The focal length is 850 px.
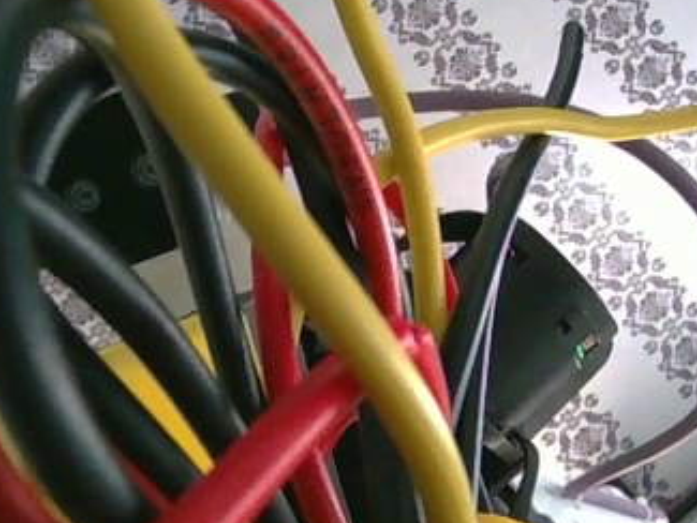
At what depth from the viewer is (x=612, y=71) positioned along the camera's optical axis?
0.770 meters

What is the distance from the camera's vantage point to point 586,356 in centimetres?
27.3

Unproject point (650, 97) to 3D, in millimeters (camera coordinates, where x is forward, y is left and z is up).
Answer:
(779, -283, 153)

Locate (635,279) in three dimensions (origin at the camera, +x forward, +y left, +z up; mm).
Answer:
(806, -277, -17)

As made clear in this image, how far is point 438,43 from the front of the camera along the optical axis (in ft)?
2.456

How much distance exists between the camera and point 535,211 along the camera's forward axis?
78.1 cm

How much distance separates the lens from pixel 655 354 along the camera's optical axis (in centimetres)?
81.9

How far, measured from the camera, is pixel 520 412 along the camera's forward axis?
27.3cm

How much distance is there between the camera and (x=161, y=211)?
0.715 feet

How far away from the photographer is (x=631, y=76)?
77.3 cm

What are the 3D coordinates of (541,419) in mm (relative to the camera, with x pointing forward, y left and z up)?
(290, -67, -54)

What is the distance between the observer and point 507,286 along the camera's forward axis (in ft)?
0.877
